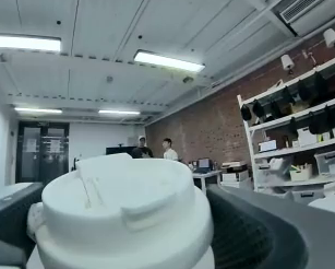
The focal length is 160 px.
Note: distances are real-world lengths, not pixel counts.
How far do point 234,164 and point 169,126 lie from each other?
8.978ft

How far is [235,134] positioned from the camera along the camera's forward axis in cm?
362.5

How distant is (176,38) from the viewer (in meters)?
2.388

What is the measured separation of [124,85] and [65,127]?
122.25 inches

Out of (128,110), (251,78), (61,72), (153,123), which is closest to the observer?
(61,72)

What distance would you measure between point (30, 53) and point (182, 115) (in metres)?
4.171

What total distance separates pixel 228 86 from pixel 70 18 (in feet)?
11.132

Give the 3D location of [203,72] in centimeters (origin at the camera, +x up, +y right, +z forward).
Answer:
(138.2, 87.0, 369.0)

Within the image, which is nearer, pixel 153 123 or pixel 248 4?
pixel 248 4

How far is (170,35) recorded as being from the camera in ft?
7.498

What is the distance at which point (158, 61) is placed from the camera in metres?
2.272

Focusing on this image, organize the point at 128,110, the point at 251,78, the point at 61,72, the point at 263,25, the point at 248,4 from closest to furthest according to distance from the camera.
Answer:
the point at 248,4 < the point at 263,25 < the point at 61,72 < the point at 251,78 < the point at 128,110

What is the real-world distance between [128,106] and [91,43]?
294.5 cm

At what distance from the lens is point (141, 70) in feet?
10.074

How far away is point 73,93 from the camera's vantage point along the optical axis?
3.663m

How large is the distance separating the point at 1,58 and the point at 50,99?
98.92 inches

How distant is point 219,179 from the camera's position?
3.864 metres

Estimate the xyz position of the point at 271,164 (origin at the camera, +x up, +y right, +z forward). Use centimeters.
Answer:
(-45.9, 149.5, 234.3)

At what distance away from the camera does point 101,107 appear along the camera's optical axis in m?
4.530

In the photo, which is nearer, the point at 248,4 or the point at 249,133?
the point at 248,4

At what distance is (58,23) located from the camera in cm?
151.2

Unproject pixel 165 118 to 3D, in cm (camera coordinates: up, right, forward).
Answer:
(53.7, -6.6, 571.7)

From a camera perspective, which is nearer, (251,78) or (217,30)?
(217,30)
